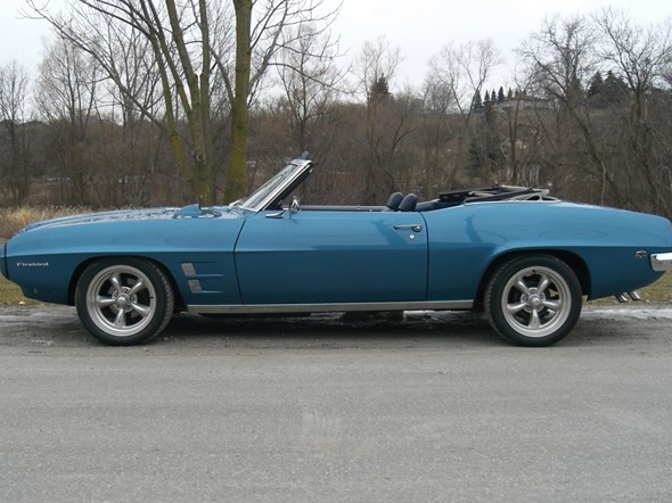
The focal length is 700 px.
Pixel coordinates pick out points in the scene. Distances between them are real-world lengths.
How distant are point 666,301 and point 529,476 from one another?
5750mm

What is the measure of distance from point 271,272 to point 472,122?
156 ft

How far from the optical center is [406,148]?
50478mm

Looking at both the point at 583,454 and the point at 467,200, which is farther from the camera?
the point at 467,200

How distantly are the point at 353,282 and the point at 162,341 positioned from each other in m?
1.72

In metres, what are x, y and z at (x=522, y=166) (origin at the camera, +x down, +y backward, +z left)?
(-5.84, -47.99, -12.80)

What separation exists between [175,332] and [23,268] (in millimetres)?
1410

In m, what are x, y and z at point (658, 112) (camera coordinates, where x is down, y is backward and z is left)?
(-9.06, -45.37, -20.95)

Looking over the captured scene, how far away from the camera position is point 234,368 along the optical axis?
5124 millimetres

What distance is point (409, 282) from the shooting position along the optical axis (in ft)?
18.7

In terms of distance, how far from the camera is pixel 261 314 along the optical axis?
19.0 feet

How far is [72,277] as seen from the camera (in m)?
5.65

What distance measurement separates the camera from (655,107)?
45.3 metres

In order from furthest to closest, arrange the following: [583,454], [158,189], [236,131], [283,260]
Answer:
1. [158,189]
2. [236,131]
3. [283,260]
4. [583,454]

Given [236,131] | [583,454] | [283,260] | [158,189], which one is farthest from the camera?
[158,189]

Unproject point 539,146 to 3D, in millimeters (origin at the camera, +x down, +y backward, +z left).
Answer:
(-7186, -47572, -13856)

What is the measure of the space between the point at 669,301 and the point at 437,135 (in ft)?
144

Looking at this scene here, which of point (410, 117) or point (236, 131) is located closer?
point (236, 131)

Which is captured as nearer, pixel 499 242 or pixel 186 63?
pixel 499 242

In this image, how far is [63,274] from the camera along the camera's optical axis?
561 centimetres

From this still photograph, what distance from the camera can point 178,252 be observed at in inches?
220

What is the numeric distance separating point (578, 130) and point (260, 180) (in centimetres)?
2101

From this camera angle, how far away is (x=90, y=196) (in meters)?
53.6
